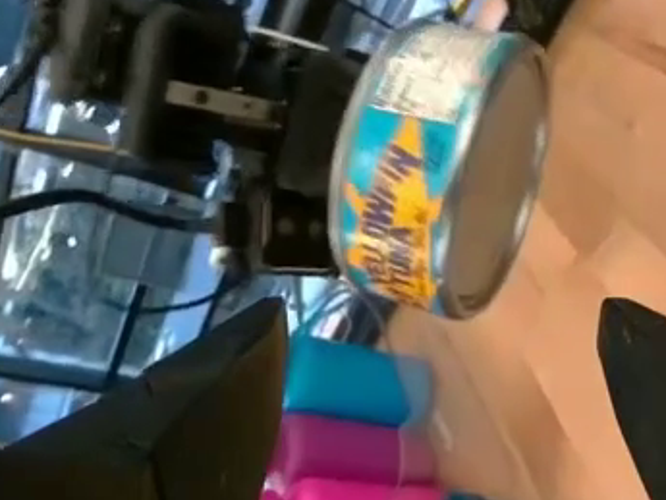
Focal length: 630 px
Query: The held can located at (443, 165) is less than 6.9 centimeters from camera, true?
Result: No.
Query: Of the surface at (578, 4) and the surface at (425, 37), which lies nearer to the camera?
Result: The surface at (425, 37).
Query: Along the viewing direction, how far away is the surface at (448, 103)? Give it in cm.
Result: 14.3 centimeters.
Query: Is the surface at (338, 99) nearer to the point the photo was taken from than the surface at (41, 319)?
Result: Yes.
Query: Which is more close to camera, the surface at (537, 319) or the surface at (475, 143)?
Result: The surface at (475, 143).
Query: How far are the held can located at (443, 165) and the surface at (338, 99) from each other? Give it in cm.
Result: 12.8 centimeters.
